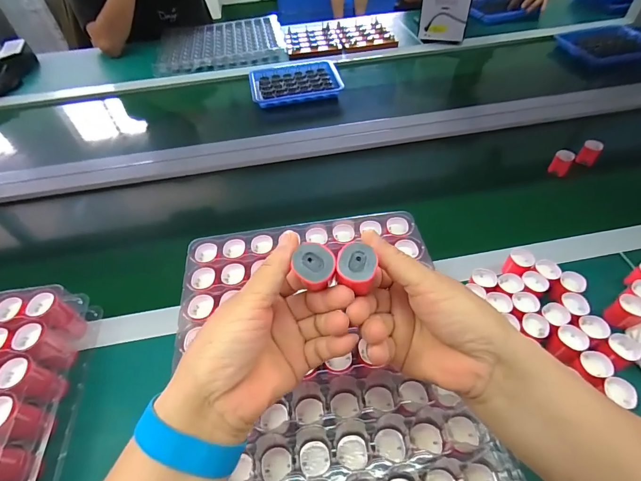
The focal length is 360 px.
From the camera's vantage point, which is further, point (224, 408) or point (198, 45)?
point (198, 45)

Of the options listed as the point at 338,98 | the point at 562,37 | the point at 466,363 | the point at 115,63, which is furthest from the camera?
the point at 115,63

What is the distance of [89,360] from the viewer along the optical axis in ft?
1.446

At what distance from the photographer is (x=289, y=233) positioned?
0.843ft

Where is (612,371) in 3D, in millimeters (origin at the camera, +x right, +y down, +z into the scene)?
(303, 136, 370)

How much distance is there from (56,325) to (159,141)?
39.26 inches

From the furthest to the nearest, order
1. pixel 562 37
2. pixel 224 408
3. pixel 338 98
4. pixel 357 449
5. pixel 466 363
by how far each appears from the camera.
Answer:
1. pixel 562 37
2. pixel 338 98
3. pixel 357 449
4. pixel 466 363
5. pixel 224 408

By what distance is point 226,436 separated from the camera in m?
0.215

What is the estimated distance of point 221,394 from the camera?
210 millimetres

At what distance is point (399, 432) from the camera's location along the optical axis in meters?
0.343

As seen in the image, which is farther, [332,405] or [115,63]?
[115,63]

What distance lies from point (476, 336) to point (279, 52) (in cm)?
95.3

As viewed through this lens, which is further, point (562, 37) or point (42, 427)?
point (562, 37)

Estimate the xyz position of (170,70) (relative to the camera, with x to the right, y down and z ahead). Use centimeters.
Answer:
(-39.8, -45.1, 94.6)

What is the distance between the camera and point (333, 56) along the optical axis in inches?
38.33

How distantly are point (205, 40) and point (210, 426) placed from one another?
108.9 cm

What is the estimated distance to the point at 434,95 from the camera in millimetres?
1055

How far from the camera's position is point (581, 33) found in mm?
953

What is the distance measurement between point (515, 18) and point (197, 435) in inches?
51.54

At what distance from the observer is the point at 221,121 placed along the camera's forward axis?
146.8 cm

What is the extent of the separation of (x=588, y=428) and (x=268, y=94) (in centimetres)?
84.5

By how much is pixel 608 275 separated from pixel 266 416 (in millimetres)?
511

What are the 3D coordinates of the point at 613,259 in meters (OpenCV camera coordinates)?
(0.419, 0.027, 0.510)
